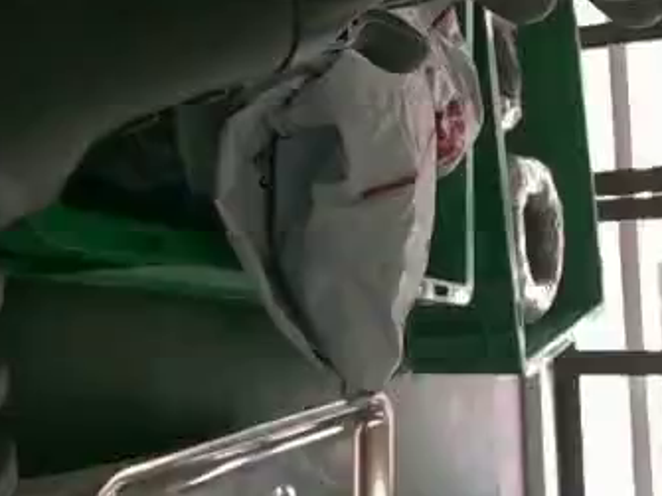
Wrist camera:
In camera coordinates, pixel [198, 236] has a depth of 14.3 inches.
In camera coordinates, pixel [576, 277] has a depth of 32.1 inches.
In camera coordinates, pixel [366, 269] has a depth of 12.4 inches.
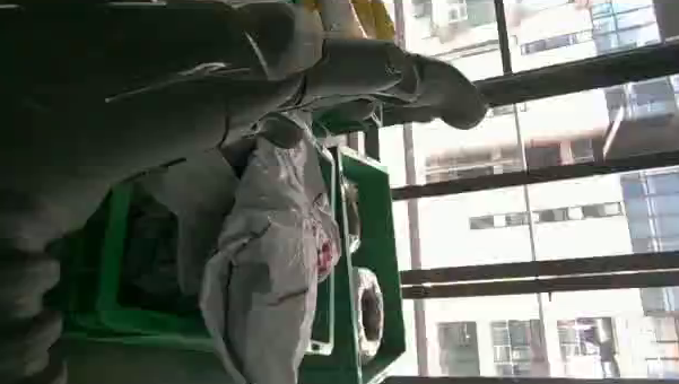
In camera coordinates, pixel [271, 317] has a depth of 12.3 inches.
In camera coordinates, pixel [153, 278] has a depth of 14.0 inches.
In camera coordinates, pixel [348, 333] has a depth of 25.0 inches.
